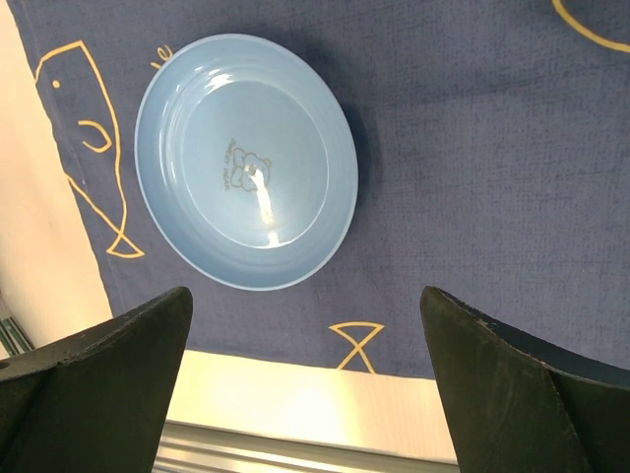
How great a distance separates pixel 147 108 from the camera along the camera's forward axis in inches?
12.37

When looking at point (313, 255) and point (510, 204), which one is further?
point (313, 255)

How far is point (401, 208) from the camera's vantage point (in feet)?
0.956

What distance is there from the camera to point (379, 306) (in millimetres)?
329

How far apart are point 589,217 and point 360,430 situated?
28.3 cm

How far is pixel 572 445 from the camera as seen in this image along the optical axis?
0.064 metres

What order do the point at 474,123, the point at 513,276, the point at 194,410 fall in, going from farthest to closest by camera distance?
1. the point at 194,410
2. the point at 513,276
3. the point at 474,123

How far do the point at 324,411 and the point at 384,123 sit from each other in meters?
0.290

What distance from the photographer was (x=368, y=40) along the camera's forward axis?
0.852 ft

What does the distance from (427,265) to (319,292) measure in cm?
9.8

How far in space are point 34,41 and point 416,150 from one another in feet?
1.194

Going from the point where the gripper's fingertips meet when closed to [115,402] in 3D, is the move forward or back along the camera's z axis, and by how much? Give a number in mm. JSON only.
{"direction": "back", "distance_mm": 58}

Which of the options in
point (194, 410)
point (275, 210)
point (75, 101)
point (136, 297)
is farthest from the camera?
point (194, 410)

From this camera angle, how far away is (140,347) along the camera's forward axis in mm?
103

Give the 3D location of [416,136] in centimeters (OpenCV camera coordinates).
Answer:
(7.1, -7.2, 27.0)

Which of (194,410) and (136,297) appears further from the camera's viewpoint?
(194,410)

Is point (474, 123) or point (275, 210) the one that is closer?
point (474, 123)

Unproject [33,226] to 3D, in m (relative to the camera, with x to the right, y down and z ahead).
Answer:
(-0.334, -0.016, 0.454)

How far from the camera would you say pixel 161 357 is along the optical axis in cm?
11.8

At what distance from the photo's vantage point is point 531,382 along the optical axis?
0.247 feet

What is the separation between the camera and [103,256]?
426 mm

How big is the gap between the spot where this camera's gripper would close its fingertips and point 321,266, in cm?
15.3

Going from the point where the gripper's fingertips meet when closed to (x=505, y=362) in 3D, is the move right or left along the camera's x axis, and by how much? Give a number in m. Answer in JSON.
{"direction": "right", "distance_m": 0.046}

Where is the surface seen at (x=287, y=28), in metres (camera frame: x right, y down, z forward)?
(-0.019, -0.152, 0.275)

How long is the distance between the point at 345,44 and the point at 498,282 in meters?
0.204

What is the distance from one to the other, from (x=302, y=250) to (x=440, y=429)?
211 millimetres

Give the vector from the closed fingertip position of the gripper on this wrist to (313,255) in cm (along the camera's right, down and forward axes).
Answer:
(0.3, -0.7, 16.1)
